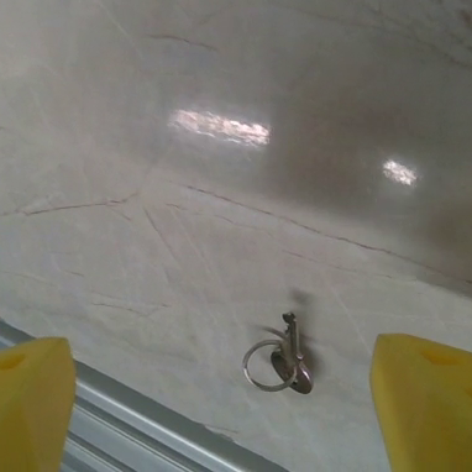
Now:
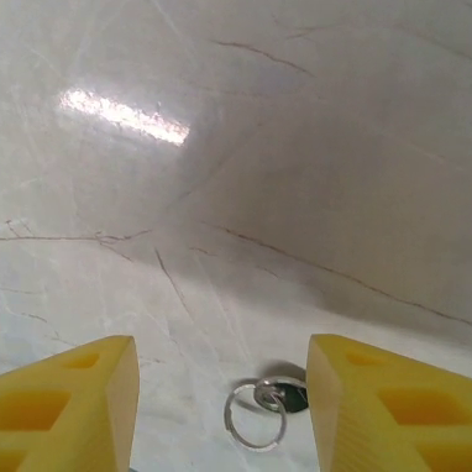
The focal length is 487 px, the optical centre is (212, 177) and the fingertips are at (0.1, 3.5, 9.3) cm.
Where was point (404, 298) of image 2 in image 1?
[331, 233]
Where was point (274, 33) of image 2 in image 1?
[187, 23]
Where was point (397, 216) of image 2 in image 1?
[306, 160]
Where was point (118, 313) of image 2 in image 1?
[129, 265]
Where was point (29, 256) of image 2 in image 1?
[64, 223]
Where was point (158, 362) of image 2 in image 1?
[165, 306]
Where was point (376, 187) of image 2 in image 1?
[284, 136]
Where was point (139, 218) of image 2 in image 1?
[128, 183]
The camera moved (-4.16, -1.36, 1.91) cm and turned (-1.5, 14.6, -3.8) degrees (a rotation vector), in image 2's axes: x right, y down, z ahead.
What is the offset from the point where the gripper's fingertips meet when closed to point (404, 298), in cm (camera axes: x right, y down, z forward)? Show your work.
In image 1: (331, 233)
Lens distortion: small
With the camera's turn undone = (331, 233) rotated by (1.5, -14.6, 3.8) degrees = (201, 222)
Disparity in x = 201 - 404 = -203 px
Pixels from centre = 201 - 212 = -11 px
Depth = (focal length * move right - pixels from centre * move ahead) / disparity = (487 * (-4.16) - (-11) * 1.91) / (-203) = (-2025.92 - (-21.01)) / (-203) = -2004.91 / (-203) = 9.9 cm
Right of the camera = (x - centre x) * depth / focal length = (404 - 212) * 9.9 / 487 = 3.9 cm
Down from the camera = (y - centre y) * depth / focal length = (298 - 177) * 9.9 / 487 = 2.5 cm
Offset = (right, down, depth) - fingertips = (3.9, 2.5, 9.9) - (0.1, 3.5, 9.3) = (3.8, -1.0, 0.6) cm
Between the fingers? maybe
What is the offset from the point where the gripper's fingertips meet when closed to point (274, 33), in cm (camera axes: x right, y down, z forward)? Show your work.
In image 1: (187, 23)
Lens distortion: small
With the camera's turn undone = (187, 23) rotated by (1.5, -14.6, 3.8) degrees = (69, -4)
Disparity in x = 69 - 274 = -205 px
Pixels from centre = 69 - 212 = -143 px
Depth = (focal length * move right - pixels from centre * move ahead) / disparity = (487 * (-4.16) - (-143) * 1.91) / (-205) = (-2025.92 - (-273.13)) / (-205) = -1752.79 / (-205) = 8.6 cm
Right of the camera = (x - centre x) * depth / focal length = (274 - 212) * 8.6 / 487 = 1.1 cm
Down from the camera = (y - centre y) * depth / focal length = (33 - 177) * 8.6 / 487 = -2.5 cm
Offset = (right, down, depth) - fingertips = (1.1, -2.5, 8.6) - (0.1, 3.5, 9.3) = (1.0, -6.0, -0.7) cm
Between the fingers? no
